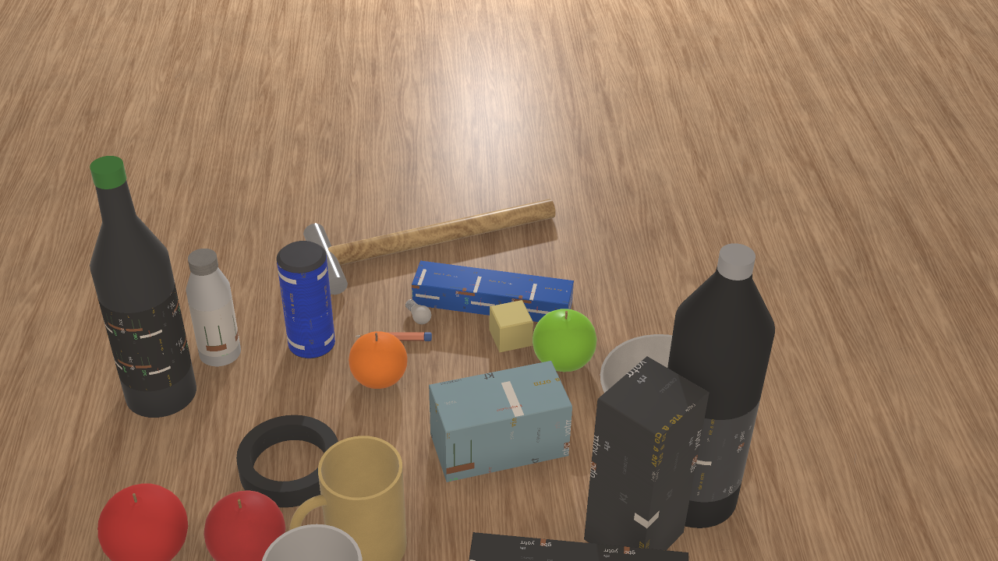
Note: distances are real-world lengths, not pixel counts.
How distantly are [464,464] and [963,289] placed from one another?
67.3 centimetres

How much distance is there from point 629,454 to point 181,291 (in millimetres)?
644

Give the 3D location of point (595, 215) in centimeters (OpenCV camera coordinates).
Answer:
(12.5, -8.5, 156.2)

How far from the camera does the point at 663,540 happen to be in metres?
1.137

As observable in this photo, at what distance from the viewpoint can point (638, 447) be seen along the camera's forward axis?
103.2 centimetres

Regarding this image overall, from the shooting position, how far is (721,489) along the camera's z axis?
1145 mm

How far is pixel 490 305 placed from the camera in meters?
1.399

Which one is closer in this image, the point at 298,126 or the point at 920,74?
the point at 298,126

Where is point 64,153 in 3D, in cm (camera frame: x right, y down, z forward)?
(-59.8, -17.5, 165.2)

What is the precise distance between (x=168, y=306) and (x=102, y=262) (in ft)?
0.269

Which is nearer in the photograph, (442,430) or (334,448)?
(334,448)

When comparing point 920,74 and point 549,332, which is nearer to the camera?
point 549,332

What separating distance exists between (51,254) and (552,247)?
0.621m

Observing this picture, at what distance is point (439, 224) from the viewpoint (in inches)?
59.08

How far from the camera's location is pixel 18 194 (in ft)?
5.179

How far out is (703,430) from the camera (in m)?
1.089

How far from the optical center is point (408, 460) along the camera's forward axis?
1240 millimetres

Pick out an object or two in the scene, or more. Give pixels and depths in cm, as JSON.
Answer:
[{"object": "hammer", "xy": [422, 237], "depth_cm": 148.9}]
